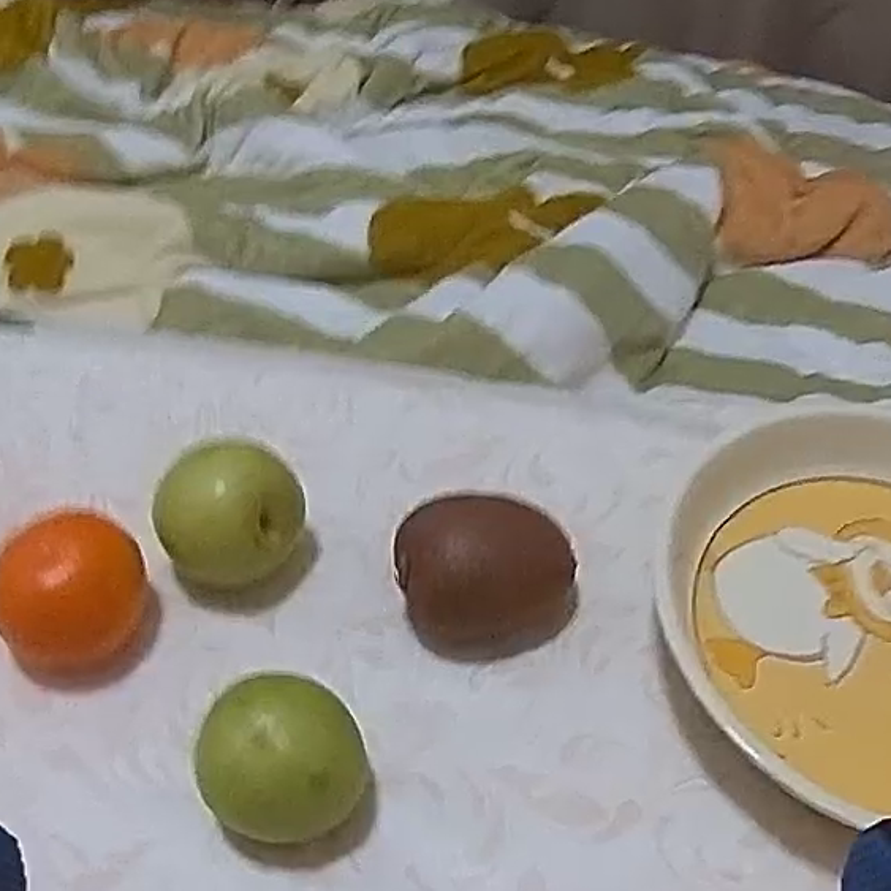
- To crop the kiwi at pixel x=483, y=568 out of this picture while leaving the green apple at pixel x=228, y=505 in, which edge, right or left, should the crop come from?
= right
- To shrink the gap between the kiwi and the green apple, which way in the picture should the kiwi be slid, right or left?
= left
